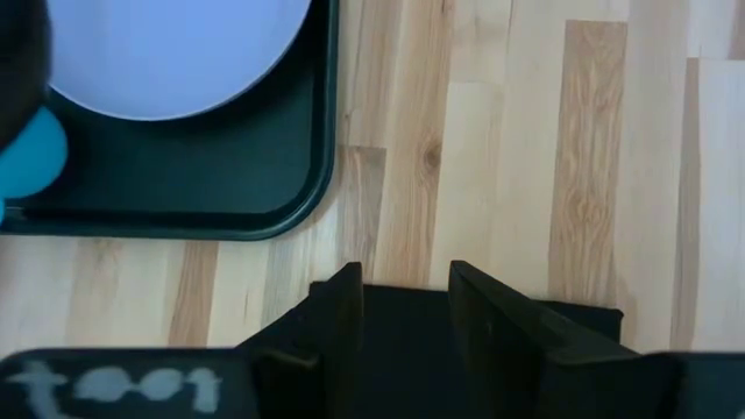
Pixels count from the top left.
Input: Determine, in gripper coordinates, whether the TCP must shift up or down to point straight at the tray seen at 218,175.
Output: down
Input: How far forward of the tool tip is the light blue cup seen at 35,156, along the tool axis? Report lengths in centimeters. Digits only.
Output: 17.5
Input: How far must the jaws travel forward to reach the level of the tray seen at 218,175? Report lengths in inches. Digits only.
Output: 8.1
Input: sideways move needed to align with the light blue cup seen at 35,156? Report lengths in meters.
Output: 0.261 to the left
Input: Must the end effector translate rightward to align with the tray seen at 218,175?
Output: Nope.
